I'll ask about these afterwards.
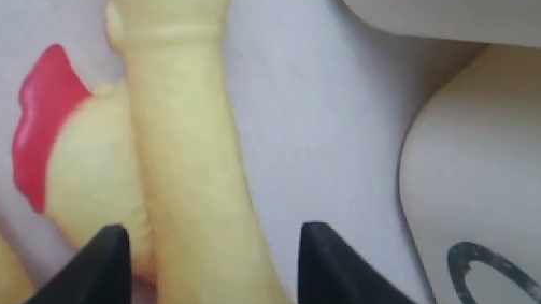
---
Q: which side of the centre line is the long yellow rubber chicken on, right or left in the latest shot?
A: Left
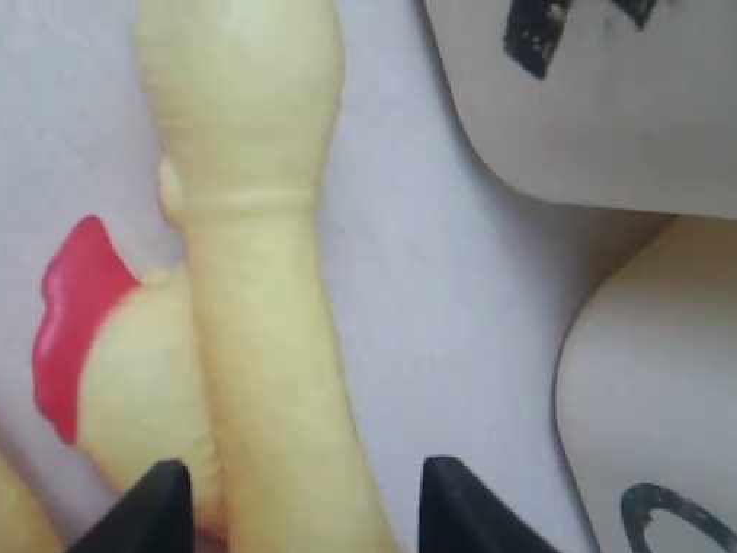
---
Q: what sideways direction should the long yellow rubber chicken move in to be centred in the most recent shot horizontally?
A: Right
